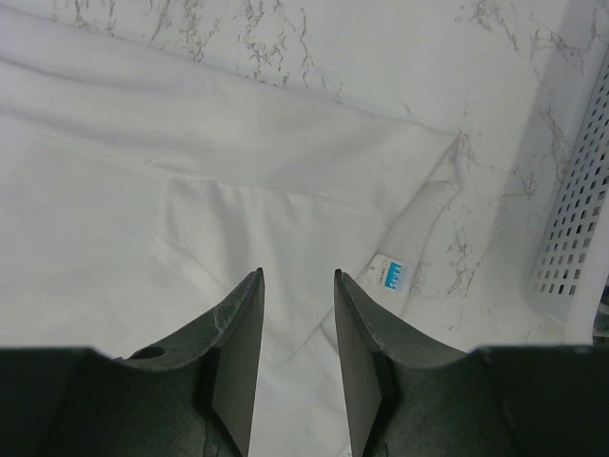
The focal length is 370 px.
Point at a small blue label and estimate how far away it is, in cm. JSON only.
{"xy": [394, 275], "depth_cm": 30.1}
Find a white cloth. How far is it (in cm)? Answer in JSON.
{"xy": [162, 175], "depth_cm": 30.4}
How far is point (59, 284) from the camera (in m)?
0.298
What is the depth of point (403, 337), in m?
0.083
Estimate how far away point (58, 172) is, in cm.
30.2
